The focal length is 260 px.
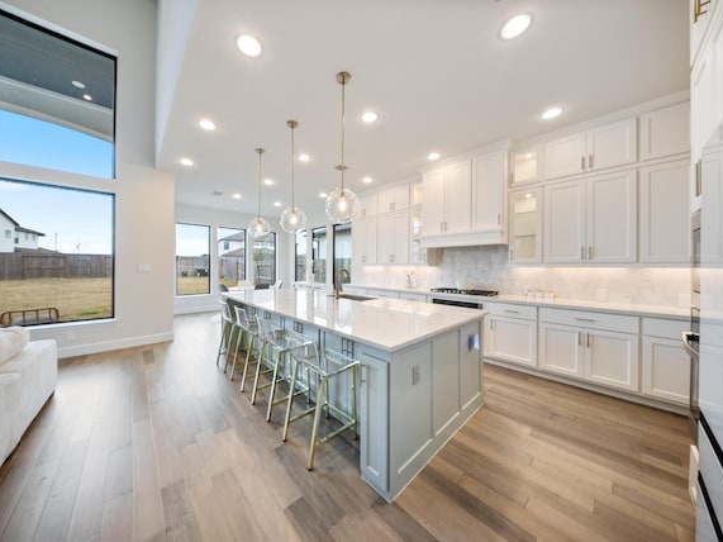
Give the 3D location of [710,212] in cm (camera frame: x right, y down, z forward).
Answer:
(117, -20, 96)

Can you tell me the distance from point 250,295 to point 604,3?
3916 mm

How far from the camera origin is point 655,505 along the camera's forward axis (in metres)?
1.54

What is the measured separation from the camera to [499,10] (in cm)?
165

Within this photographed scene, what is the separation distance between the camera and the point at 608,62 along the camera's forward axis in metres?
2.14

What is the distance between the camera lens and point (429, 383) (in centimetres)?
179

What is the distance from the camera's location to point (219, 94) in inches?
91.8

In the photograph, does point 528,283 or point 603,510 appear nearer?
point 603,510

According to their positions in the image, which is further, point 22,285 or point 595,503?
point 22,285

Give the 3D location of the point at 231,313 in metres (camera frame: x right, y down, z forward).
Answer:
(-1.71, 0.55, 3.23)

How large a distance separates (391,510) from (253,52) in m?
3.11

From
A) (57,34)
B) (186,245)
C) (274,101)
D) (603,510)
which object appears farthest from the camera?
(186,245)

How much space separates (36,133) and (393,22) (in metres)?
4.86

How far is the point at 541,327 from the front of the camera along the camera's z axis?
10.0ft

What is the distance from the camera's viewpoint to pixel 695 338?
165 cm

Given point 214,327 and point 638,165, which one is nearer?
point 638,165

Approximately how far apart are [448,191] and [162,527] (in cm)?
431

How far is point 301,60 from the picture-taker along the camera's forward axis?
1.96 meters

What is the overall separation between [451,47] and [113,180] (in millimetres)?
4760

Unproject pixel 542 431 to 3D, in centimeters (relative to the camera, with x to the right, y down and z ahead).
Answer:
(142, 128, 216)

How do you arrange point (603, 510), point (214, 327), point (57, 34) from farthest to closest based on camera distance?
1. point (214, 327)
2. point (57, 34)
3. point (603, 510)

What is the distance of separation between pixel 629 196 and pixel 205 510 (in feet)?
14.2

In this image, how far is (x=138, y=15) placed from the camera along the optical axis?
145 inches
